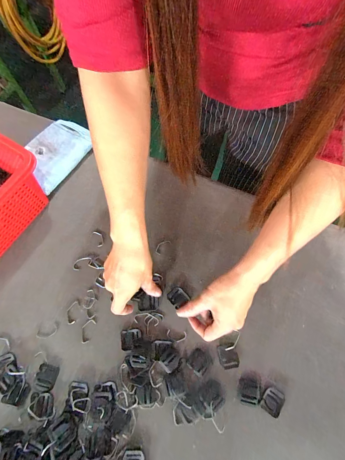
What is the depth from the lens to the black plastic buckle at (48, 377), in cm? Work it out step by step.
Opposite edges: (51, 364), (41, 391)
Real span across the line of sight ≈ 4.5 cm
Apparent span = sqrt((51 - 41)^2 + (391 - 364)^2) = 29 px
Focal length ≈ 240 px
Distance = focal length * real span / apparent span = 240 * 4.5 / 29 = 37.2 cm
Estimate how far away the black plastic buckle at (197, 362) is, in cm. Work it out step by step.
Opposite edges: (208, 350), (191, 370)
Real span across the line of sight ≈ 4.0 cm
Apparent span = sqrt((208 - 191)^2 + (370 - 350)^2) = 26 px
Distance = focal length * real span / apparent span = 240 * 4.0 / 26 = 36.9 cm
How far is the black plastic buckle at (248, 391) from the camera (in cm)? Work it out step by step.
Opposite edges: (248, 372), (248, 404)
Real span across the line of sight ≈ 4.8 cm
Apparent span = 404 - 372 = 32 px
Distance = focal length * real span / apparent span = 240 * 4.8 / 32 = 36.0 cm
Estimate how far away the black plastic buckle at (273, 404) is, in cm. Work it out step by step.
Opposite edges: (278, 389), (268, 413)
Real span across the line of sight ≈ 3.9 cm
Apparent span = sqrt((278 - 268)^2 + (413 - 389)^2) = 26 px
Distance = focal length * real span / apparent span = 240 * 3.9 / 26 = 36.0 cm
